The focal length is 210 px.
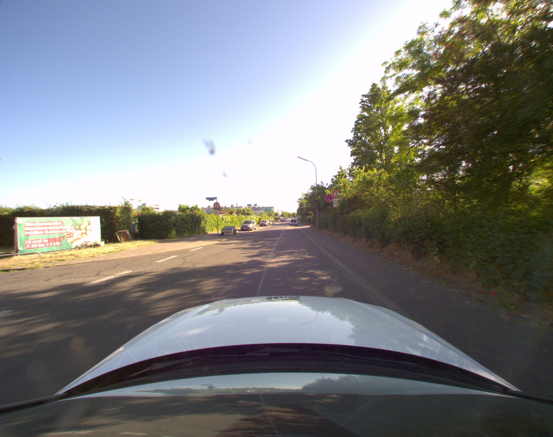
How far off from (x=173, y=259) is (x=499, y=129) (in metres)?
9.79

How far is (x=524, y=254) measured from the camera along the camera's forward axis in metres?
3.23

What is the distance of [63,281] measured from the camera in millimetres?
5798

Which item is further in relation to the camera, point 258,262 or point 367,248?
point 367,248

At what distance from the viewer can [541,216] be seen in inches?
119

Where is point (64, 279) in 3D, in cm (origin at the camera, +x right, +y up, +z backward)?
(-617, -174, -591)

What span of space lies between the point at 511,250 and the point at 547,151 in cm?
196

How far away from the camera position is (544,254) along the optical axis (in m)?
2.97

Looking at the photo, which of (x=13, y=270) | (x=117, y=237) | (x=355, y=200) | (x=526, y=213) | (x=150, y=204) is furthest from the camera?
(x=150, y=204)

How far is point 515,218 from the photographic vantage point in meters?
3.44

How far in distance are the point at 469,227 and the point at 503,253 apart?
747 millimetres

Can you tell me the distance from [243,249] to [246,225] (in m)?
20.2

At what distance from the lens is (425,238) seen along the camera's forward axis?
18.4ft

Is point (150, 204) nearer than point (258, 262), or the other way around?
point (258, 262)

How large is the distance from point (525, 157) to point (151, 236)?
20239 mm

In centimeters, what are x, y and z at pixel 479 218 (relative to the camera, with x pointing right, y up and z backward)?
(384, -3, -399)

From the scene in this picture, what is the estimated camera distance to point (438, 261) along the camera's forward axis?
5.26 m

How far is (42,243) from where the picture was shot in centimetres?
1051

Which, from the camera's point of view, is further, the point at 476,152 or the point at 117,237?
the point at 117,237

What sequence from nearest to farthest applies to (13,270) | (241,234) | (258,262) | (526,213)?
(526,213)
(258,262)
(13,270)
(241,234)

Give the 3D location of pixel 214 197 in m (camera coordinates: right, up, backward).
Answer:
(-5.71, 1.68, -17.87)

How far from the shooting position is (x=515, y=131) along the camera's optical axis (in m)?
3.08

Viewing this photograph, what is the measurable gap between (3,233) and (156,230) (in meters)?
10.9
